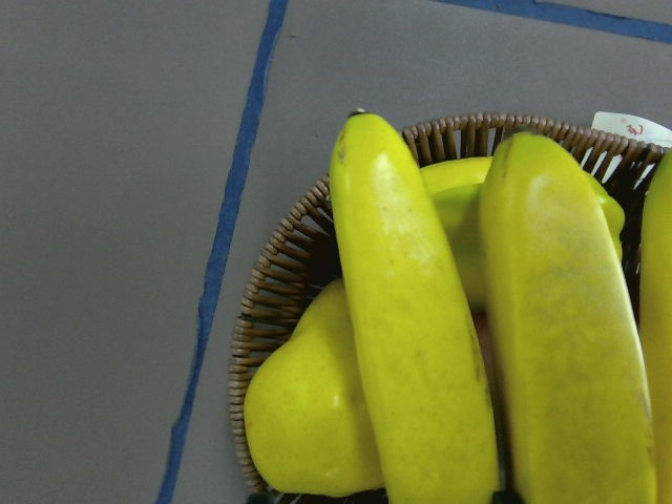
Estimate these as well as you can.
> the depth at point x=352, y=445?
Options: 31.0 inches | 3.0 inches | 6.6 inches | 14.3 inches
6.6 inches
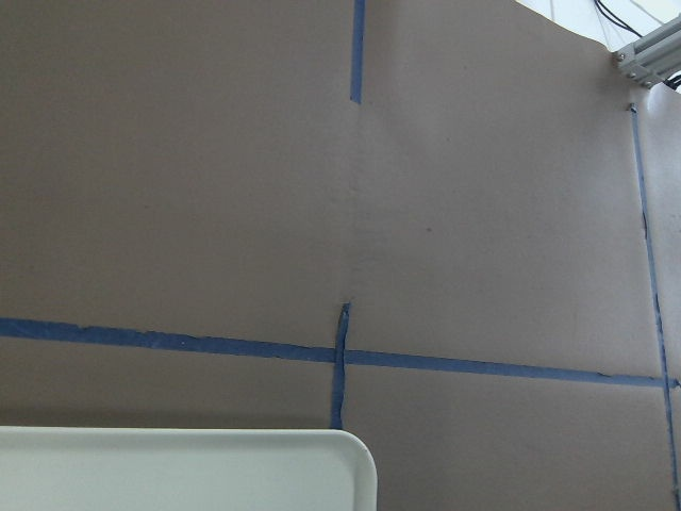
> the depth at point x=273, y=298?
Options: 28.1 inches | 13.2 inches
13.2 inches
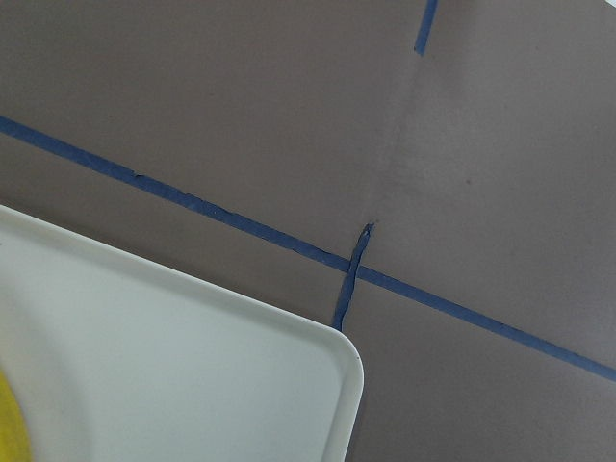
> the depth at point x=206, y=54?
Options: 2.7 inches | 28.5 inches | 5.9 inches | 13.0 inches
13.0 inches
